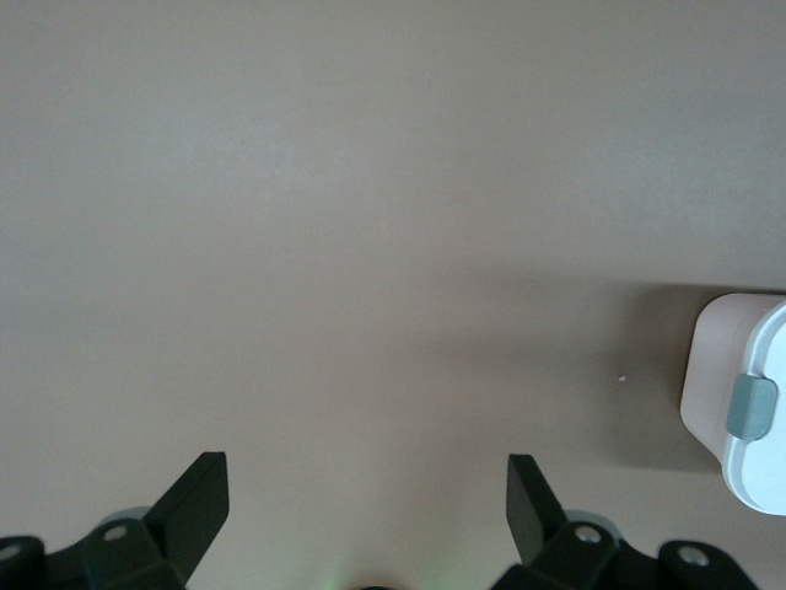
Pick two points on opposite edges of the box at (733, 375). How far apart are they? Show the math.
Actual span ≈ 21.9 cm
Opposite edges: (733, 295), (733, 491)
Apparent span = 491 - 295 = 196 px
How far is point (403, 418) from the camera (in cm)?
64.7
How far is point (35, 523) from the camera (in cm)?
69.1
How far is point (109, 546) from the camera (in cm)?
10.1
